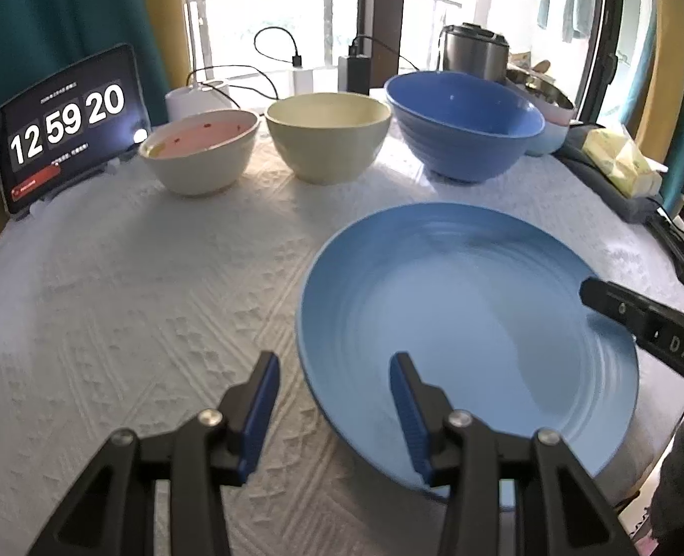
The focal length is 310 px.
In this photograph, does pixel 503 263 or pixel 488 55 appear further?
pixel 488 55

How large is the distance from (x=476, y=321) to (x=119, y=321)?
232 millimetres

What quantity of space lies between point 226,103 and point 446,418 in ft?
1.434

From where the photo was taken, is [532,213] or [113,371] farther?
[532,213]

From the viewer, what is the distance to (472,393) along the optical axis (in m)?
0.139

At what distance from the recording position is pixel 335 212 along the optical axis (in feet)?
0.827

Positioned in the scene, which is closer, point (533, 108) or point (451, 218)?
point (451, 218)

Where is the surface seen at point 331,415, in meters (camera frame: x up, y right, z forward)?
(-0.049, -0.003, 0.102)

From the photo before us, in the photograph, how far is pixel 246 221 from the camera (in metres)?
0.241

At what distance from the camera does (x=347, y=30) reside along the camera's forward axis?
1524mm

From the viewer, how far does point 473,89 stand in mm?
294

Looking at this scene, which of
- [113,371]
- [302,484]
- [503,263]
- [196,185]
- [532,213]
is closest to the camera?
[302,484]

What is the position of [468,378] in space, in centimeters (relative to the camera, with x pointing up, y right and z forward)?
(-5.2, 6.7, 14.5)

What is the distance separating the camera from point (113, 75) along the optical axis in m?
0.264

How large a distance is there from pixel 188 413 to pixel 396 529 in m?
0.120

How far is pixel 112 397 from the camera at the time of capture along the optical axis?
0.441 feet

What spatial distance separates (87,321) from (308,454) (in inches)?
7.11

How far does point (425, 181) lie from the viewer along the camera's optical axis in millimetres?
293

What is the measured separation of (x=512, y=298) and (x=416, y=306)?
69 mm

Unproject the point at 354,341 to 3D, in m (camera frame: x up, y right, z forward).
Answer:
(-0.031, 0.006, 0.148)

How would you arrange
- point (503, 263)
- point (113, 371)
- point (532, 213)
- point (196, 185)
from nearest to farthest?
point (113, 371) < point (503, 263) < point (196, 185) < point (532, 213)

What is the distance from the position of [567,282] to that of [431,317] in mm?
107

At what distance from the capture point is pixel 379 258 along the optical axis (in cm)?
18.5
